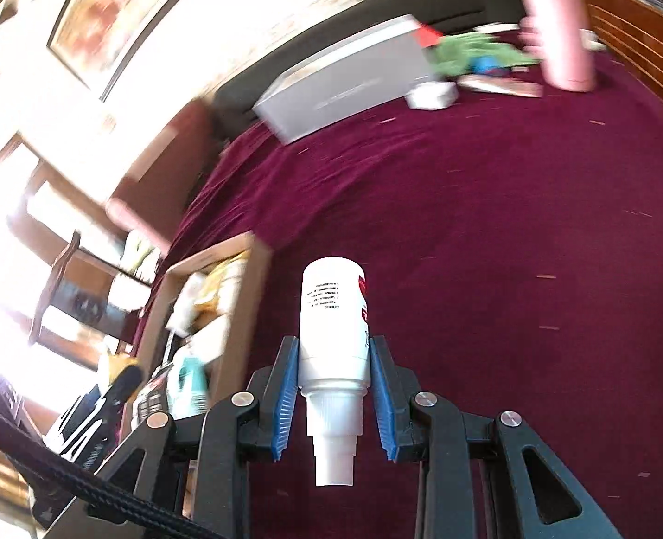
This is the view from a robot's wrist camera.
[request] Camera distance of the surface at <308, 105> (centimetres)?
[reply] Around 40.2 cm
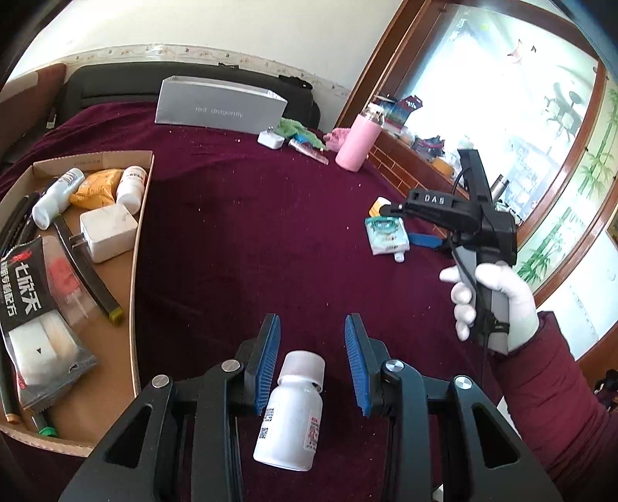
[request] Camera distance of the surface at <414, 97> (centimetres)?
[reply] Around 101.1 cm
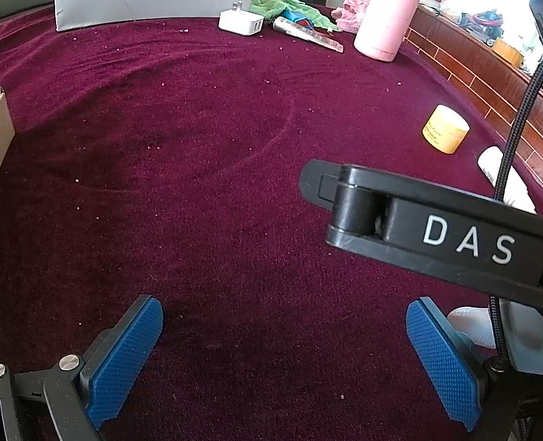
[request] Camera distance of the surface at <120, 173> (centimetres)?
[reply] Around 15.3 cm
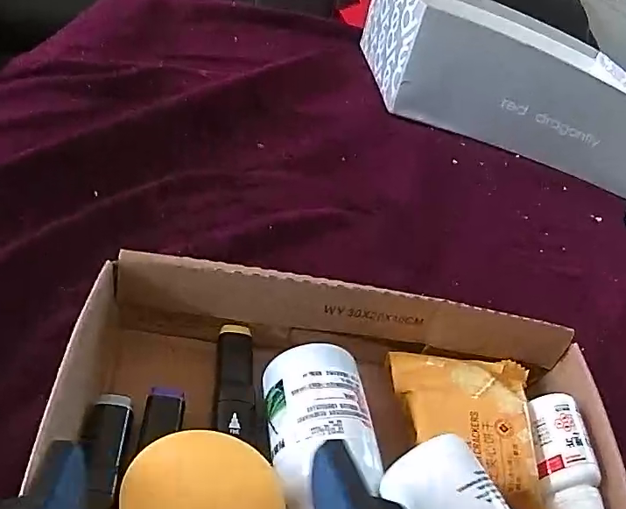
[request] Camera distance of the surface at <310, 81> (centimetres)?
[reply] Around 41.7 cm
